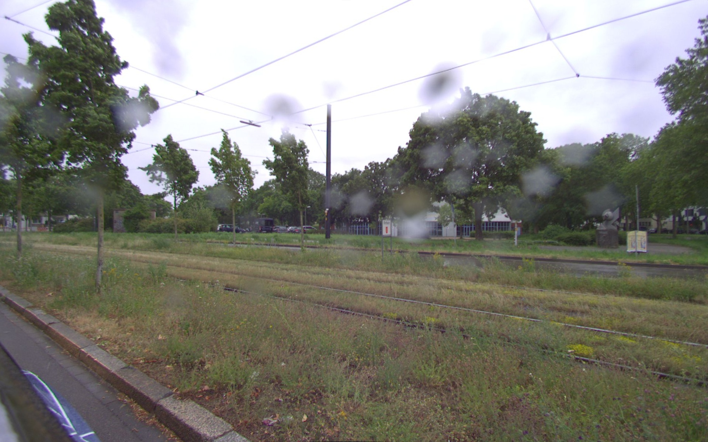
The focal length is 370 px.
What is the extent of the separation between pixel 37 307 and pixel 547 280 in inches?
412

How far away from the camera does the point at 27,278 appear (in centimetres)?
745

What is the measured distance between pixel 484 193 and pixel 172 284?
74.3ft

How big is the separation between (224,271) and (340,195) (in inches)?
1874

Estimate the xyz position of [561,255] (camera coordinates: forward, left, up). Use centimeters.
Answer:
(1559, -904, -149)

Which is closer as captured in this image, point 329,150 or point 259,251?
point 259,251

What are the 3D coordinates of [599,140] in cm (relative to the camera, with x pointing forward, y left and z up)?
(6453, -4406, 1359)

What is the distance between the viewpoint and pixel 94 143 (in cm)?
714

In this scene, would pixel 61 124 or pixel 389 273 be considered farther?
pixel 389 273

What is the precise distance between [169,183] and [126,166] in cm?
1724

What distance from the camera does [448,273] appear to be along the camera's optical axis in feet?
35.4

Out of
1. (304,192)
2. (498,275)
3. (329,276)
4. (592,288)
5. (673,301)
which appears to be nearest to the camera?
(673,301)

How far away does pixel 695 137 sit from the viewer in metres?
28.5

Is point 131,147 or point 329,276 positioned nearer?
point 131,147

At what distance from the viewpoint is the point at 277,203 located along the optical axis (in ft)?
261

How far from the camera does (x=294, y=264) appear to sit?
14.3 meters

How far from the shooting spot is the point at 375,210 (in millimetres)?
52480

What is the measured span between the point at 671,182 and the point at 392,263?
33.5m

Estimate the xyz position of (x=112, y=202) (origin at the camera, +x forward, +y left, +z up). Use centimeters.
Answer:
(5042, 3237, 237)

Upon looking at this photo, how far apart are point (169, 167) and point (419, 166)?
18784 millimetres

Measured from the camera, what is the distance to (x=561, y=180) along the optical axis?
2875cm

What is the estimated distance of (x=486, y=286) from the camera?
891 centimetres

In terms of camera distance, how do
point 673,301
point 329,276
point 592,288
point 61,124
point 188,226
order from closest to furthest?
point 673,301, point 61,124, point 592,288, point 329,276, point 188,226
